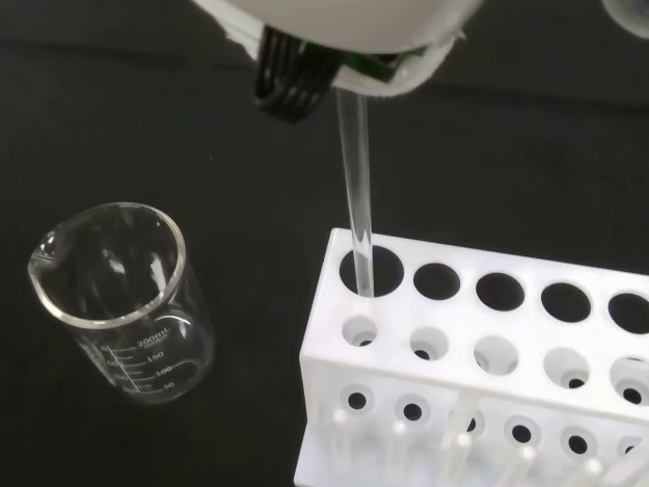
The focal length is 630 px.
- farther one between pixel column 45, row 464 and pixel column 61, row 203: pixel column 61, row 203
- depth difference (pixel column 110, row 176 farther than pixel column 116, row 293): 0.109 m
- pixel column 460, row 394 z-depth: 0.270 m
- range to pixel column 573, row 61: 0.510 m
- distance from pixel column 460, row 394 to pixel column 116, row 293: 0.187 m
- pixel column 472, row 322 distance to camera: 0.279 m
